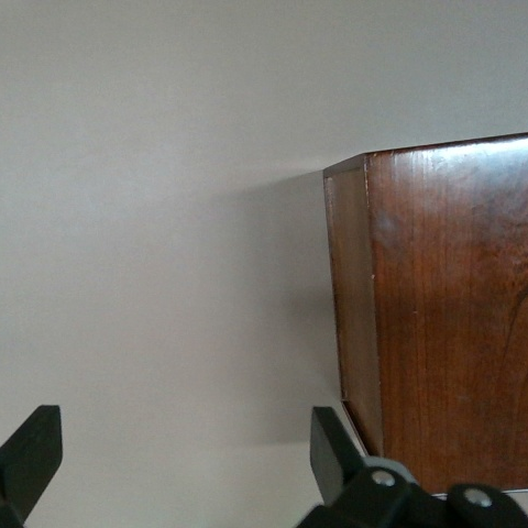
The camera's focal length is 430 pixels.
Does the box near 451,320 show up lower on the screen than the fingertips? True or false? false
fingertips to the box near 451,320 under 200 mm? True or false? false
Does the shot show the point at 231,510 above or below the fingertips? below
